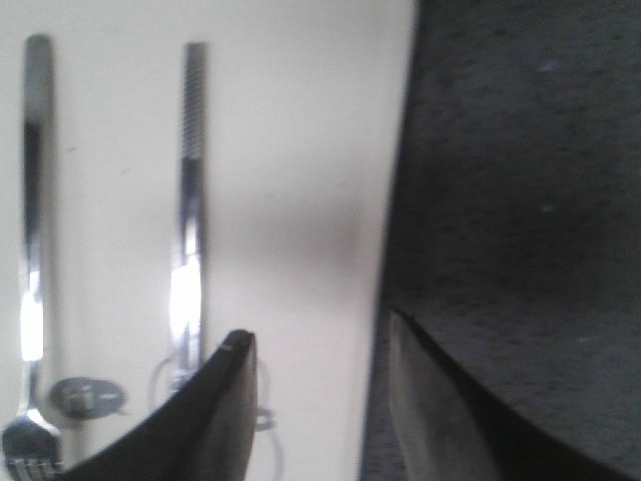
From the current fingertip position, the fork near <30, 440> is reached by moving 4 inches to the left, 3 inches down and 2 inches forward.
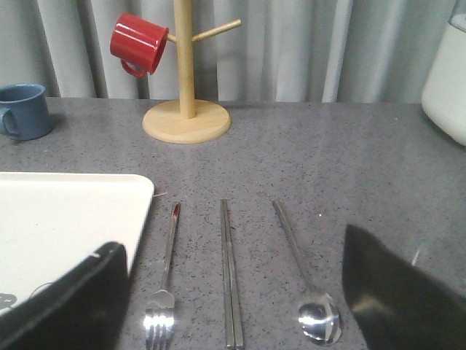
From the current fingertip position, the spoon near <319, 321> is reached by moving 3 inches to the right, 6 inches down and 6 inches forward.
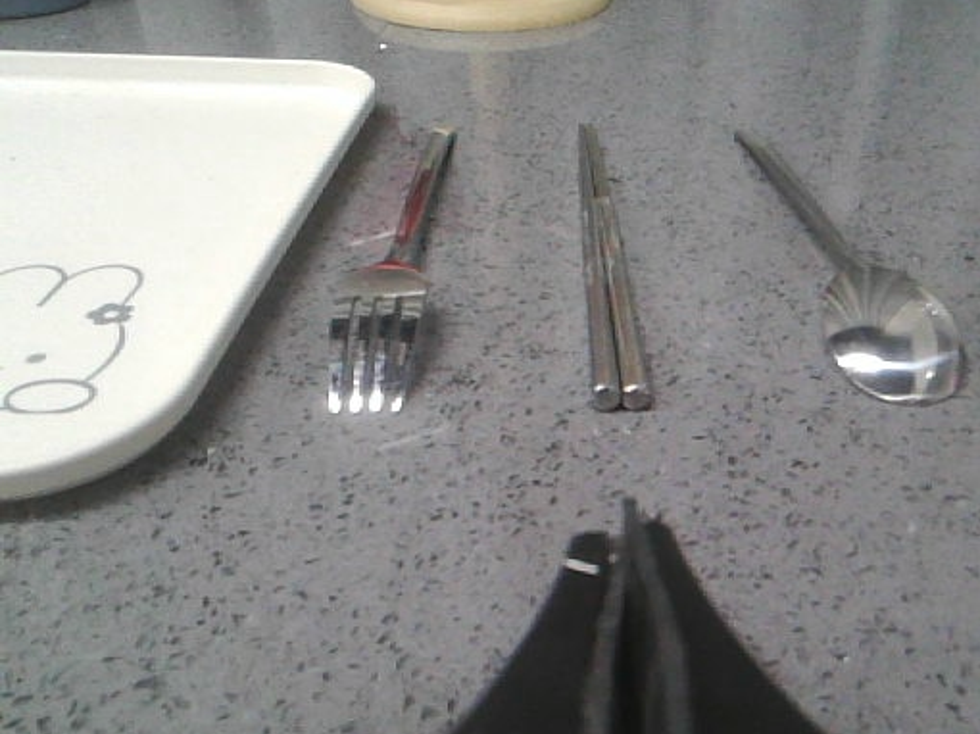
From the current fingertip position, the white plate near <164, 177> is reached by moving 6 inches to the left, 0 inches up and 9 inches forward.
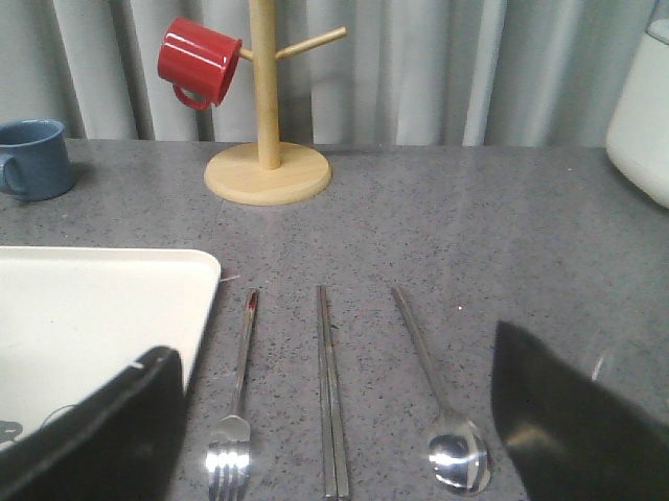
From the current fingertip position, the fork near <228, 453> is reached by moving 3 inches to the left, 6 inches down and 6 inches forward.
